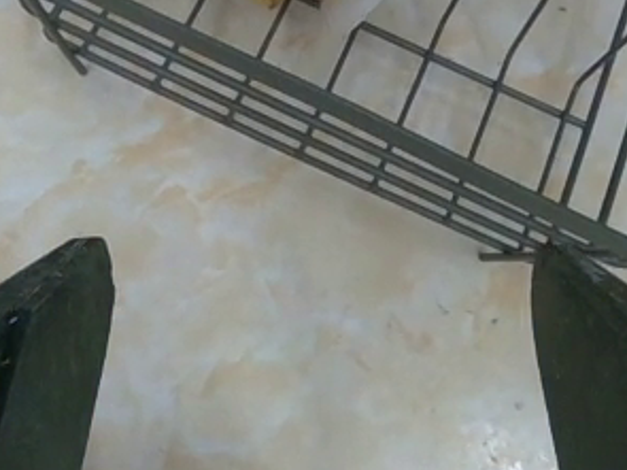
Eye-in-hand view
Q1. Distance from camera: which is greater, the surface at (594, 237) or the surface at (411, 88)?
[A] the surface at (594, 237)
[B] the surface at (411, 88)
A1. [B] the surface at (411, 88)

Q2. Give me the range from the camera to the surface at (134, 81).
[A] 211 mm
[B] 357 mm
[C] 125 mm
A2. [B] 357 mm

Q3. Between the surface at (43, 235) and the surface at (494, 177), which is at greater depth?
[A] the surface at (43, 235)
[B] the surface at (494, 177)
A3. [A] the surface at (43, 235)

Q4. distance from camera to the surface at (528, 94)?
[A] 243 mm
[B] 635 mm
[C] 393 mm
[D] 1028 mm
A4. [C] 393 mm

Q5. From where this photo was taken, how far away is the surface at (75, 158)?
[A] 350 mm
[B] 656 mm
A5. [A] 350 mm

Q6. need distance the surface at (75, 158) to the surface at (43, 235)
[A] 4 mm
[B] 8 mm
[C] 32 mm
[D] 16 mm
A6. [C] 32 mm

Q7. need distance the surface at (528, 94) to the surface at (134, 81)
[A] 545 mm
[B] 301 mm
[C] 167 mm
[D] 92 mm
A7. [C] 167 mm

